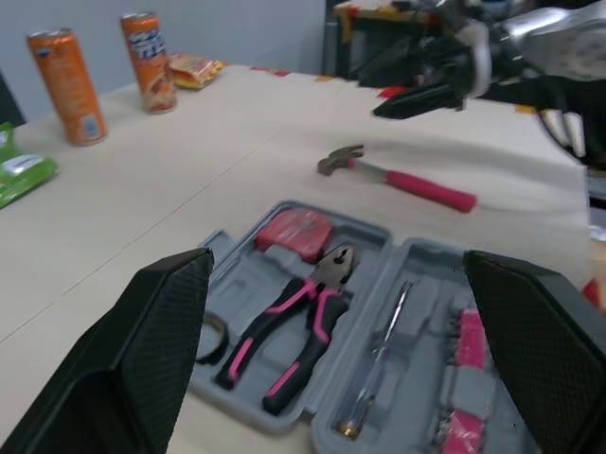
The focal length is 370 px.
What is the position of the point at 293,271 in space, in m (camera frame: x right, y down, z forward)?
(-0.009, 0.037, 0.306)

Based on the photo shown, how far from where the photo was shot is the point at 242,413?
21.6 centimetres

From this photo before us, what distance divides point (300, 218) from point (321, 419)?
0.610 ft

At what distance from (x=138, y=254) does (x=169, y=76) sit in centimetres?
37.1

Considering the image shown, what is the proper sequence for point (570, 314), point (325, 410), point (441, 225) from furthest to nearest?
1. point (441, 225)
2. point (325, 410)
3. point (570, 314)

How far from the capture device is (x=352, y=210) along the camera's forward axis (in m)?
0.396

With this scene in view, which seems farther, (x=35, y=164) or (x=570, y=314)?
(x=35, y=164)

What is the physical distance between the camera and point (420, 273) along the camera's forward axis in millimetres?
306

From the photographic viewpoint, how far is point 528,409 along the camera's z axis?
73mm

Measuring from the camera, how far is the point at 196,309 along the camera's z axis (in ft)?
0.290

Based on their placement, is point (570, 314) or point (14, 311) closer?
point (570, 314)

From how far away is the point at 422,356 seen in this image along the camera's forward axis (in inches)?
9.77

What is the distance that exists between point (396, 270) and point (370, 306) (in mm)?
45

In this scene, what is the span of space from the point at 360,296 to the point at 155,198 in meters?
0.272

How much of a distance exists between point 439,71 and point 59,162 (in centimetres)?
50.0

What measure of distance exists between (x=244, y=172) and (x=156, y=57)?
10.20 inches

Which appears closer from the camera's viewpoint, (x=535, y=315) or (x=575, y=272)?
(x=535, y=315)

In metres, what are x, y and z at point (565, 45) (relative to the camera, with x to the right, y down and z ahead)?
(0.229, -0.158, 0.324)

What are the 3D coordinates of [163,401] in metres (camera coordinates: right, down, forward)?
(-0.026, 0.033, 0.069)

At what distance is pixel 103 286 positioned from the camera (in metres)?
0.319

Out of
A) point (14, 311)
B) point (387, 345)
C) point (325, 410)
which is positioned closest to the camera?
point (325, 410)

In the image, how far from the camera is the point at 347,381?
22.9cm

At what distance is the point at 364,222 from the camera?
350 mm
